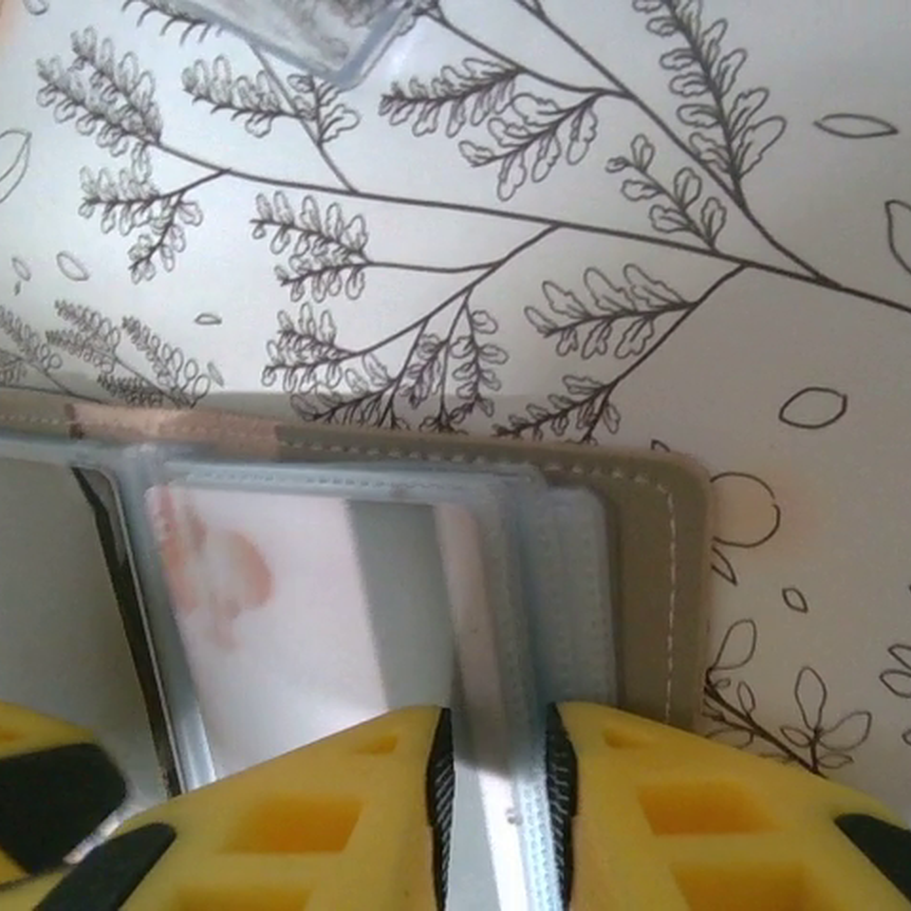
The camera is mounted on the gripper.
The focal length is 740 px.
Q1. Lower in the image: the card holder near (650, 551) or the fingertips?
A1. the fingertips

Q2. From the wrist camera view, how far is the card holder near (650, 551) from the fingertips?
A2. 3.1 centimeters

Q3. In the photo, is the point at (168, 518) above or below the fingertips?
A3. above

